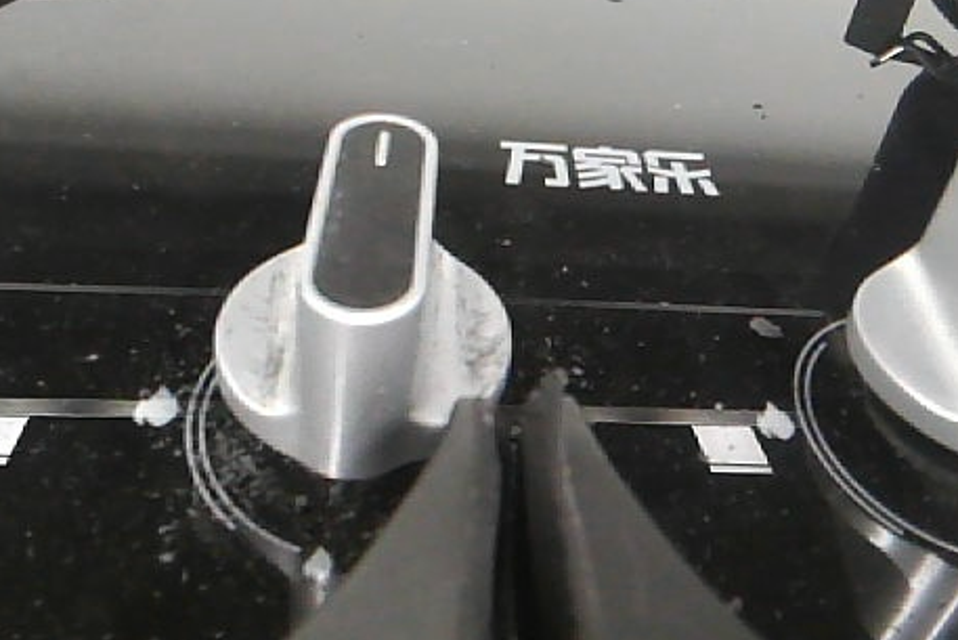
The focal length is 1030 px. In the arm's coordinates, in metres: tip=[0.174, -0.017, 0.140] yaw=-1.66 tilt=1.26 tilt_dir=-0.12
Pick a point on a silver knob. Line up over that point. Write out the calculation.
Silver knob: pixel (355, 294)
Spot straight below the gripper: (478, 626)
Offset right in the picture ≈ -0.021 m
Offset up in the picture ≈ 0.018 m
Picture right, in the arm's axes = (cos(yaw), sin(yaw)) = (cos(-1.66), sin(-1.66)) = (-0.089, -0.996)
Picture up, in the arm's axes = (-sin(yaw), cos(yaw)) = (0.996, -0.089)
Move = offset right × picture right + offset up × picture up = -0.021 × (-0.089, -0.996) + 0.018 × (0.996, -0.089) = (0.020, 0.019) m
Goal = tip + move = (0.174, -0.017) + (0.020, 0.019) = (0.194, 0.002) m
Distance to move = √(0.020² + 0.019²) = 0.028 m
Already lined up (within 0.02 m)? 0.028 ≥ 0.02, so no
